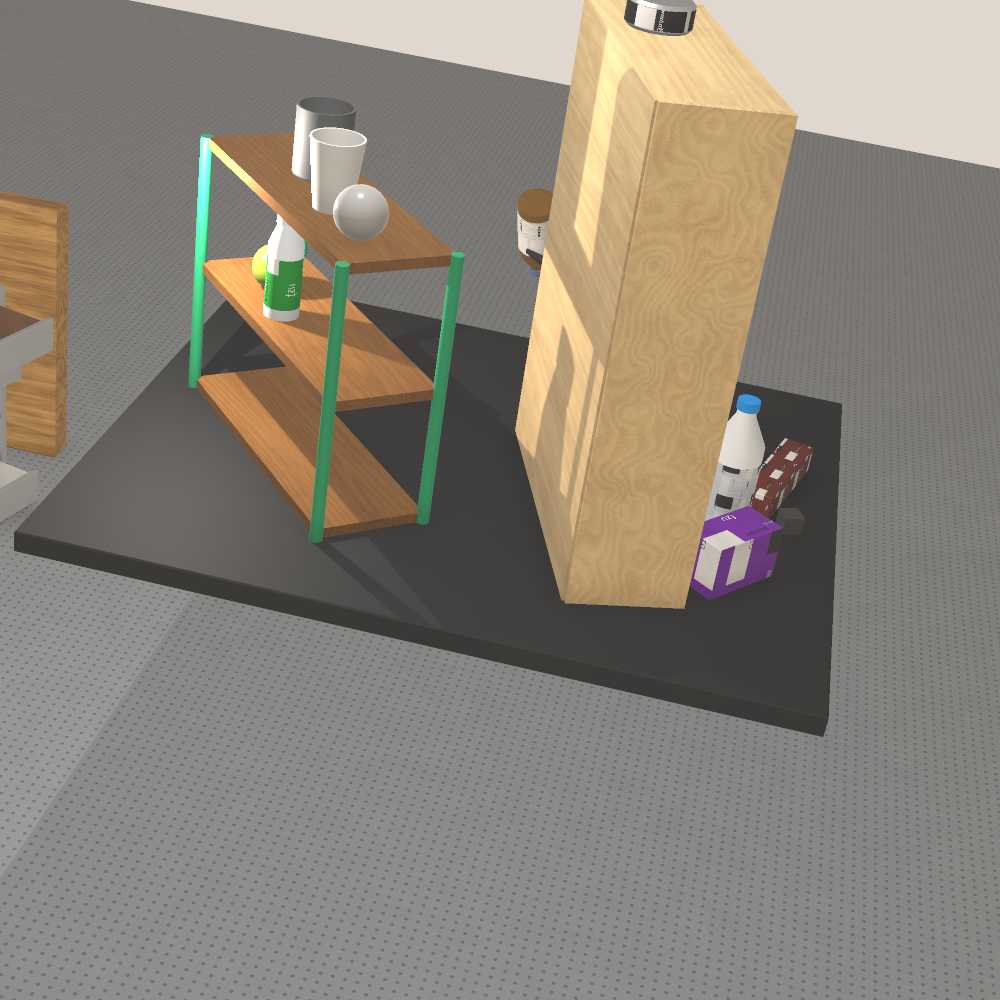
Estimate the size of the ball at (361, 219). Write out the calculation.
Physical span ≈ 6.5 cm
Edges: (361, 184), (361, 240)
Span in pixels = 240 - 184 = 56 px
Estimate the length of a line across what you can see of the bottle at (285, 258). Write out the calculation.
Physical span ≈ 12.7 cm
Edges: (280, 320), (288, 225)
Span in pixels = √((288 - 280)² + (320 - 225)²) = 95 px
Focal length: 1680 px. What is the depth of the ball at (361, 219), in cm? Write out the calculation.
Depth = focal length × physical span / span in pixels = 1680 × 6.5 / 56 = 195.0 cm
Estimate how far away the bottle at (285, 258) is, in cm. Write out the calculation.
Depth = focal length × physical span / span in pixels = 1680 × 12.7 / 95 = 224.6 cm
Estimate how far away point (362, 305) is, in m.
2.784
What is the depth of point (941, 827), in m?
2.983
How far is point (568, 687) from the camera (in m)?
3.192
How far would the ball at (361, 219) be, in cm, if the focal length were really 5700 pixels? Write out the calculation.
Depth = focal length × physical span / span in pixels = 5700 × 6.5 / 56 = 661.6 cm
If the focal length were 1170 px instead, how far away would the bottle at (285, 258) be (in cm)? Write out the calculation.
Depth = focal length × physical span / span in pixels = 1170 × 12.7 / 95 = 156.4 cm
